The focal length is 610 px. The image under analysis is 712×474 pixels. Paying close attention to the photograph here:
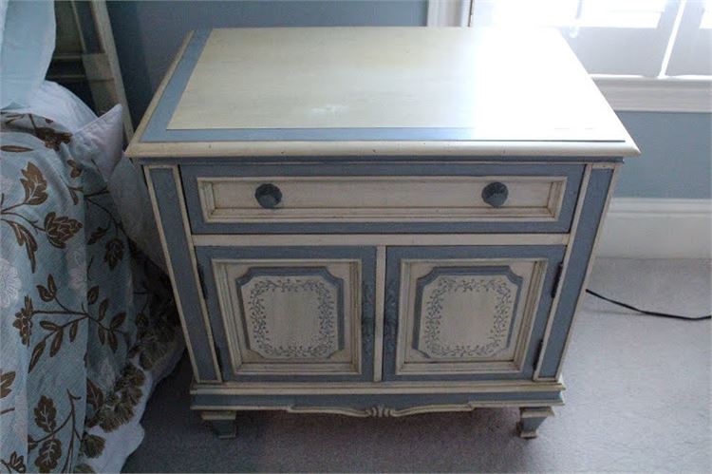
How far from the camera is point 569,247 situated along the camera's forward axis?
927 millimetres

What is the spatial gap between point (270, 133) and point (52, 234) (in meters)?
0.40

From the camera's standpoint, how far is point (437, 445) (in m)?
1.21

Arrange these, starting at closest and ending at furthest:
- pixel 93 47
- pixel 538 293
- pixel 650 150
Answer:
pixel 538 293
pixel 93 47
pixel 650 150

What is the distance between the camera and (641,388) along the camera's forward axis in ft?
4.31

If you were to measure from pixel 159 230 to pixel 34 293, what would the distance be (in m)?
0.22

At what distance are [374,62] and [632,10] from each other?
657 mm

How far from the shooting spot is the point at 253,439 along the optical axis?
1.23m

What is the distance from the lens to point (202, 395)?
1.13m

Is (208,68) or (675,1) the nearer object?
(208,68)

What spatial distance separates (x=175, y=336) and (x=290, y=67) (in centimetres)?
65

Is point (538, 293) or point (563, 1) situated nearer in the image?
point (538, 293)

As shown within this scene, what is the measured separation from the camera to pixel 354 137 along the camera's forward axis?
82 centimetres

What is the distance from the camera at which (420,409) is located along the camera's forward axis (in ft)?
3.77

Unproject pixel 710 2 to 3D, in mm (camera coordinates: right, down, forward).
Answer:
(753, -498, 1299)

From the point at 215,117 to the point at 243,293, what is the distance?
0.29 metres

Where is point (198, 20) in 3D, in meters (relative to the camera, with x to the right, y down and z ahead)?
(-0.33, -0.45, 1.27)

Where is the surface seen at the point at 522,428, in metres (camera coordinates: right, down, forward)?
(0.33, 0.38, 1.21)

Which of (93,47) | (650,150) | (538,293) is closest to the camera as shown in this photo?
(538,293)

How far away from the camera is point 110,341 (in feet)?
3.72

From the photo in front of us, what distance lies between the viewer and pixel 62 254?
980 mm

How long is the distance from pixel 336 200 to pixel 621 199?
967mm

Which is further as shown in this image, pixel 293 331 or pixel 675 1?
pixel 675 1
